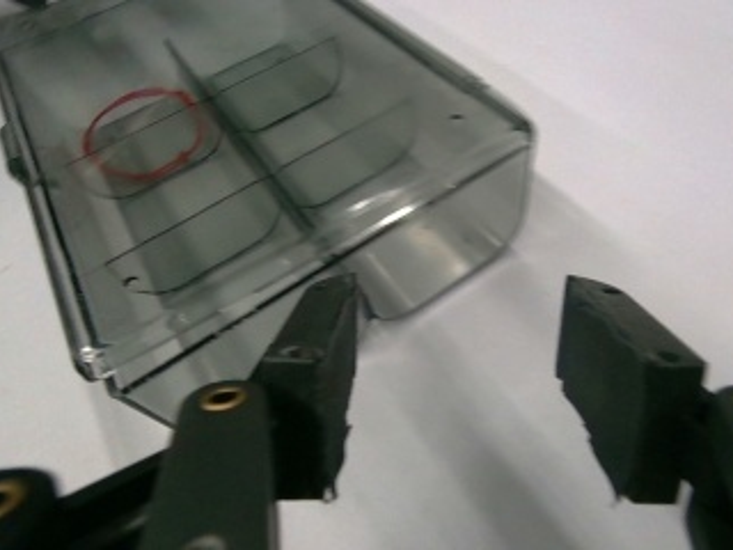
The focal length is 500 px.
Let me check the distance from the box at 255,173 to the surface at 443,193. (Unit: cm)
9 cm.
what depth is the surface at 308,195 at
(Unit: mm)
200 mm.
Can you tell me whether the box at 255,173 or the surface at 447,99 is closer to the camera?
The surface at 447,99.
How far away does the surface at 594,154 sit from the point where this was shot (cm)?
19 cm.
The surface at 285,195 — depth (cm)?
17 cm.
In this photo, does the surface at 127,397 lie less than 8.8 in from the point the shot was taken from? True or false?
True.
